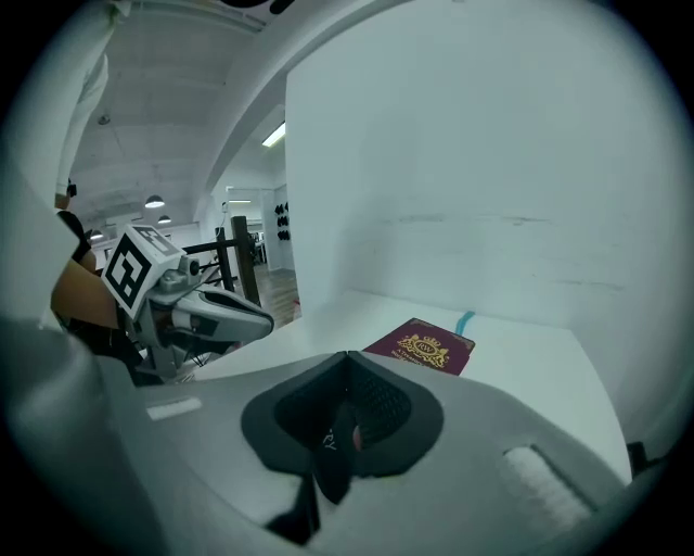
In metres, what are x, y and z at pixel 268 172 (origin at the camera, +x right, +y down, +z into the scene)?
(-2.091, -2.678, 3.618)

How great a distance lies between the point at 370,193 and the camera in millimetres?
543

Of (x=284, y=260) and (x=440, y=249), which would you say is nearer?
(x=440, y=249)

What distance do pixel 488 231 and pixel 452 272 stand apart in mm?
151

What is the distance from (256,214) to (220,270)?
11.335 ft

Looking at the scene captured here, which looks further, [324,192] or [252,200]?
[252,200]

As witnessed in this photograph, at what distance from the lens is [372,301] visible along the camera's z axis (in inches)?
22.75

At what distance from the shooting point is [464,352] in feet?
0.773

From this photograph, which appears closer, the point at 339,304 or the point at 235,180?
the point at 339,304

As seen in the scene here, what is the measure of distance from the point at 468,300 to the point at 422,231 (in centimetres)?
25.0

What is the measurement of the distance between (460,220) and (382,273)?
1.007ft

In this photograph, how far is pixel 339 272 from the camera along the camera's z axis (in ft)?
2.340

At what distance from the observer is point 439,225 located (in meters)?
0.432

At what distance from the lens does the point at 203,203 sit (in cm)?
332.0

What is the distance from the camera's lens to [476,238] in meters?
0.376

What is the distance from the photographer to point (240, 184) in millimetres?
3253

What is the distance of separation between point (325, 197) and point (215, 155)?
2.299m

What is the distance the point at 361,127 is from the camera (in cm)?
48.4

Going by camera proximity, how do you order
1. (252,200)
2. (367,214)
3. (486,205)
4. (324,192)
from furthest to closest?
(252,200), (324,192), (367,214), (486,205)

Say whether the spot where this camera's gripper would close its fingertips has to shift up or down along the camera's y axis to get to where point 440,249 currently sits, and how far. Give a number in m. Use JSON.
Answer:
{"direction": "up", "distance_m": 0.129}

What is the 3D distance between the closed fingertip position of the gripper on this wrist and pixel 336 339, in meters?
0.310

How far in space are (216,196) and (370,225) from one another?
4.159m

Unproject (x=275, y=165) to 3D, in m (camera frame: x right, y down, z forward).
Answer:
(-1.813, -2.727, 3.457)

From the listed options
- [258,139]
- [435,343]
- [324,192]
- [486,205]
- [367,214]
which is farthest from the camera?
[258,139]

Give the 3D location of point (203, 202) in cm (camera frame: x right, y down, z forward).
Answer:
(-380.1, -189.0, 324.4)

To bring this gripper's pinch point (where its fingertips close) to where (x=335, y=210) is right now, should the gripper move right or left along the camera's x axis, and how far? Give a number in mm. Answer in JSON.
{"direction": "left", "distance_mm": 47}

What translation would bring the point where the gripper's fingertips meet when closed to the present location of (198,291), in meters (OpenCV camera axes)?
(-0.166, -0.033, 0.044)
